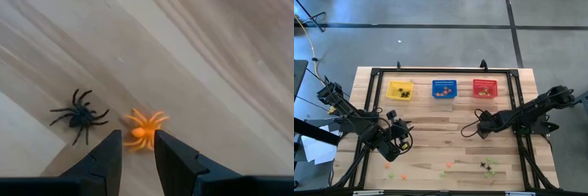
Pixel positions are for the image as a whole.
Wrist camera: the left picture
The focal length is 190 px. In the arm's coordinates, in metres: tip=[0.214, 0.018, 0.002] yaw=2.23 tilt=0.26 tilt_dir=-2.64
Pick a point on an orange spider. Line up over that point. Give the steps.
Orange spider: at (144, 129)
Spot straight below the gripper: (138, 131)
Offset right in the picture ≈ 0.004 m
Offset up in the picture ≈ 0.001 m
Picture right, in the arm's axes = (cos(yaw), sin(yaw)) = (cos(2.23), sin(2.23)) = (-0.612, 0.790)
Picture up, in the arm's axes = (-sin(yaw), cos(yaw)) = (-0.790, -0.612)
Move = offset right · picture right + offset up · picture up = 0.004 · (-0.612, 0.790) + 0.001 · (-0.790, -0.612) = (-0.003, 0.003) m
Target = tip + move = (0.214, 0.018) + (-0.003, 0.003) = (0.211, 0.021) m
Length of the move = √((-0.003)² + 0.003²) = 0.004 m
Lined up before moving (within 0.02 m)? 0.004 < 0.02, so yes
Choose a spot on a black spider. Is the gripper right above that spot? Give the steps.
Black spider: at (79, 115)
Spot straight below the gripper: (138, 131)
Offset right in the picture ≈ -0.038 m
Offset up in the picture ≈ 0.010 m
Picture right, in the arm's axes = (cos(yaw), sin(yaw)) = (cos(2.23), sin(2.23)) = (-0.612, 0.790)
Picture up, in the arm's axes = (-sin(yaw), cos(yaw)) = (-0.790, -0.612)
Move = offset right · picture right + offset up · picture up = -0.038 · (-0.612, 0.790) + 0.010 · (-0.790, -0.612) = (0.015, -0.036) m
Target = tip + move = (0.214, 0.018) + (0.015, -0.036) = (0.229, -0.018) m
Length of the move = √(0.015² + (-0.036)²) = 0.039 m
Lined up (within 0.02 m)? 0.039 ≥ 0.02, so no
